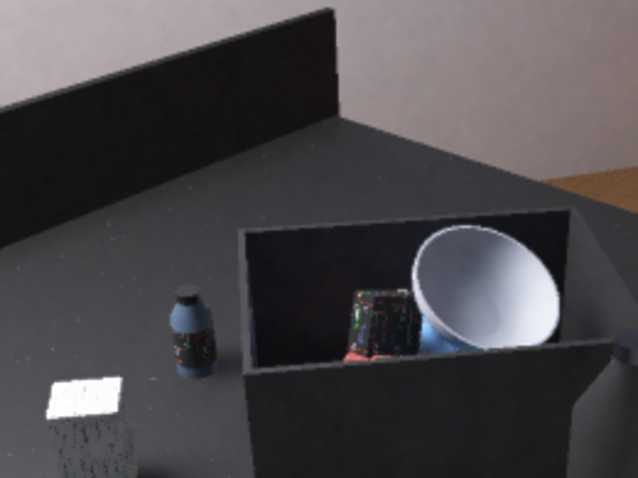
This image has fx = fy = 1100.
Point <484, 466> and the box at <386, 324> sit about 0.18 meters from each other.
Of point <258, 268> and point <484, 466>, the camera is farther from point <258, 268>.
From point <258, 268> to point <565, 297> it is 0.38 meters.
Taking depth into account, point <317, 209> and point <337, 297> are 0.52 meters apart.
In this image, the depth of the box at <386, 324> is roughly 1.15 meters.
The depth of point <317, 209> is 1.83 meters.
